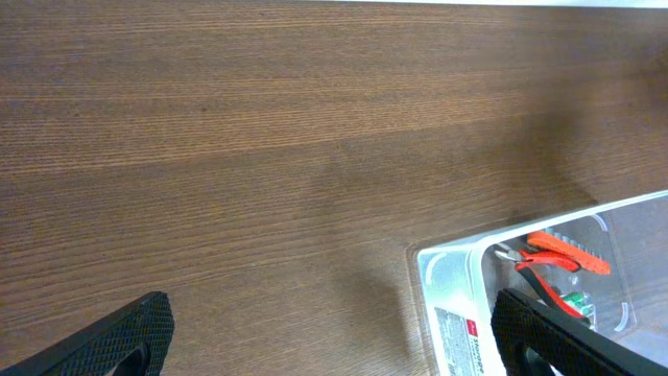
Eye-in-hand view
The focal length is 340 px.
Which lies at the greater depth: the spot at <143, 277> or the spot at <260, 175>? spot at <260, 175>
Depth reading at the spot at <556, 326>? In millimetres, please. 71
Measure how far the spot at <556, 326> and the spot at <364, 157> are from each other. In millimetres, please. 274
